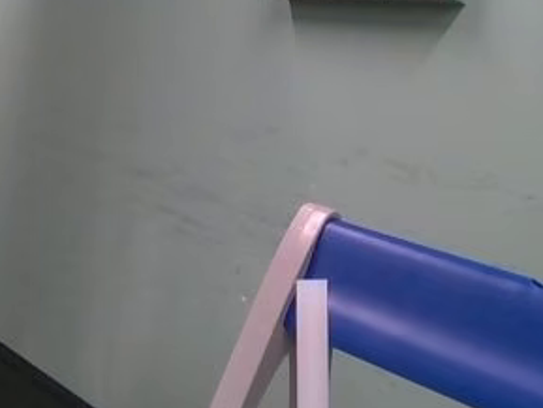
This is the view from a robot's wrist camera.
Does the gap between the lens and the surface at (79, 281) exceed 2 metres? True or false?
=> false
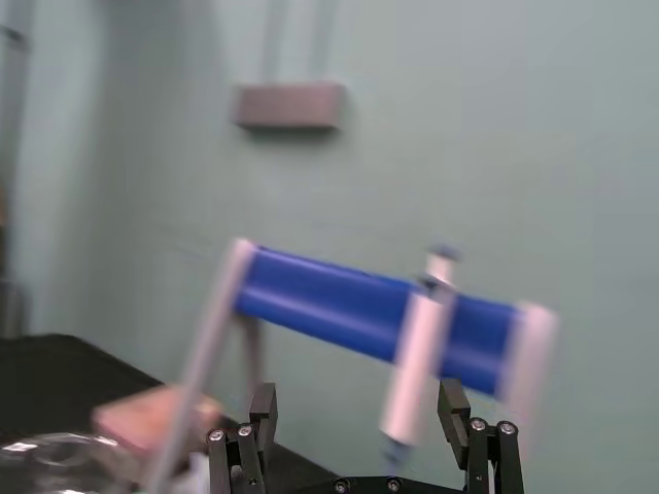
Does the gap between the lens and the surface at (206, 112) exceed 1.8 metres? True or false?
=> false
